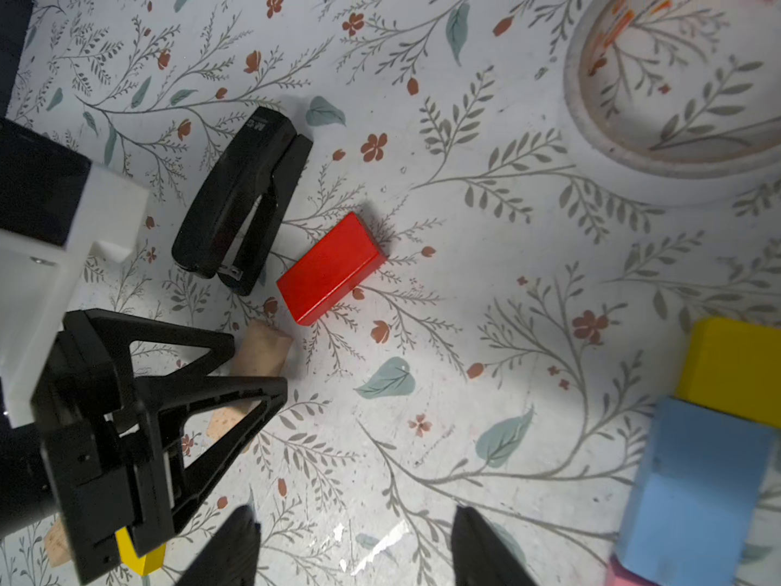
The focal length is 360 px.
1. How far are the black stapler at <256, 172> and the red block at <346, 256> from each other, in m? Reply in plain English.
Roughly 0.069 m.
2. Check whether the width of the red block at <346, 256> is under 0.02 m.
No.
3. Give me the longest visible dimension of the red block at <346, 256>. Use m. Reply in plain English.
Around 0.060 m, longest side.
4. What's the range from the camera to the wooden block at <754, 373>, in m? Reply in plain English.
Roughly 0.124 m from the viewpoint.
